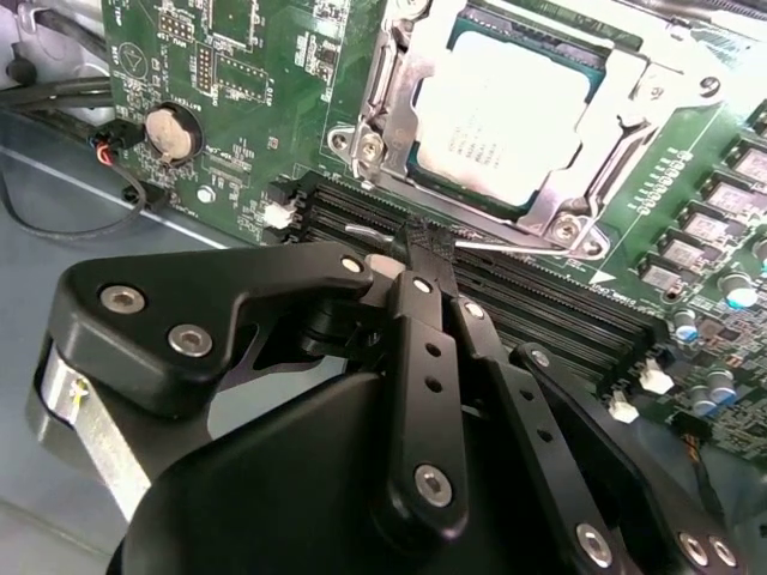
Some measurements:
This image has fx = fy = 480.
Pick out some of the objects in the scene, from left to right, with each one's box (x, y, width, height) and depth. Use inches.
black cable: [0, 164, 147, 78]; 7.6 in
black cable: [0, 77, 111, 28]; 8.0 in
black cable: [12, 92, 102, 19]; 7.9 in
black cable: [18, 109, 75, 35]; 8.8 in
black cable: [35, 10, 73, 51]; 7.5 in
green motherboard: [103, 0, 664, 465]; 6.4 in
black cable: [682, 435, 44, 91]; 6.6 in

